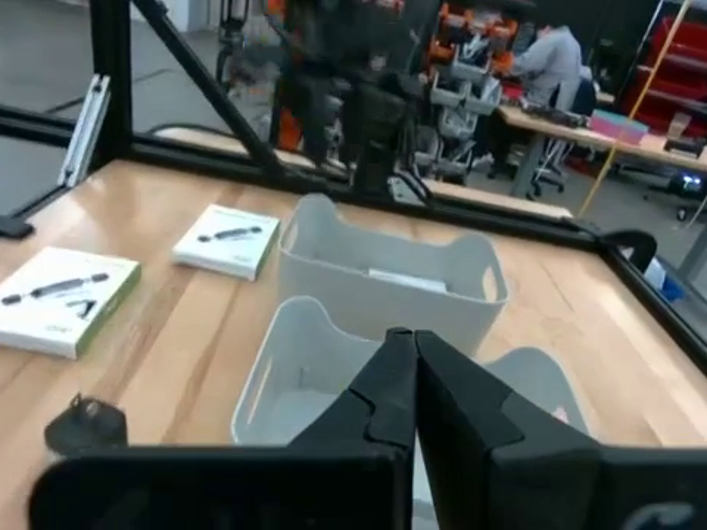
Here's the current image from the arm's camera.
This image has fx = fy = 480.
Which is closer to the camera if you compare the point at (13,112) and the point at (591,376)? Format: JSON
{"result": "point at (591,376)"}
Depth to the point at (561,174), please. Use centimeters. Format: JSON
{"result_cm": 345.2}
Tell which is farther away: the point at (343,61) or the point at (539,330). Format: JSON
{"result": "point at (539,330)"}
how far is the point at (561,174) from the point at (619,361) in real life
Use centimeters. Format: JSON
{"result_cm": 332.0}
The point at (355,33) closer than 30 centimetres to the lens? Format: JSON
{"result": false}
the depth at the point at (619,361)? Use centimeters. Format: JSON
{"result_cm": 47.8}
